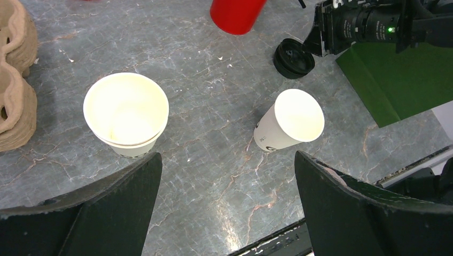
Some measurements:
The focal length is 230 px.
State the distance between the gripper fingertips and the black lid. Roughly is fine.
About 422mm.
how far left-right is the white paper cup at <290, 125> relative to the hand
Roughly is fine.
94mm right.
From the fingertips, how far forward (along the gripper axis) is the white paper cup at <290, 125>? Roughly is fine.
About 144mm.
